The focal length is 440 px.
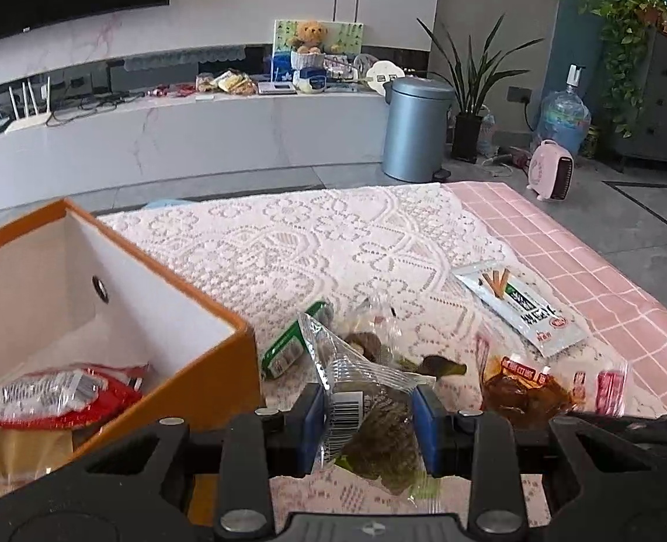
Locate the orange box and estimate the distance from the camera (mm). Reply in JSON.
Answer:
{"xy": [231, 361], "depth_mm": 172}

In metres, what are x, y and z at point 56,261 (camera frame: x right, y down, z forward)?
(-0.209, -0.009, 0.281)

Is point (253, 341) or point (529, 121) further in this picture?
point (529, 121)

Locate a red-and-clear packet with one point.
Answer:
(59, 395)

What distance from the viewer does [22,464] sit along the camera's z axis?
0.176 meters

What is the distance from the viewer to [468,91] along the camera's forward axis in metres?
1.831

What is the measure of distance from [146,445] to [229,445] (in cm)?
2.0

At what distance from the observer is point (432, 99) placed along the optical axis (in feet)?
4.842

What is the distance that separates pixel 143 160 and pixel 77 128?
298mm

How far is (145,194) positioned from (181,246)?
118.4 centimetres

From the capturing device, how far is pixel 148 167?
1.513m

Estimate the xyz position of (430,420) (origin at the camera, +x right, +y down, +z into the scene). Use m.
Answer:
(0.025, 0.040, 0.109)

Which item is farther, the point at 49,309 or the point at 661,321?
the point at 661,321

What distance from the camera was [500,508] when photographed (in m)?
0.060

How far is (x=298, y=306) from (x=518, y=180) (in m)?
1.715

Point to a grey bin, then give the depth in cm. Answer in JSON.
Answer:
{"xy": [414, 129], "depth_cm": 154.5}

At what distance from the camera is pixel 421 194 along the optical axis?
0.576 meters

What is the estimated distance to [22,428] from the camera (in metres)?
0.186

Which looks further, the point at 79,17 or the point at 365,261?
the point at 79,17

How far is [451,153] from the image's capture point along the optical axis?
1.924 meters
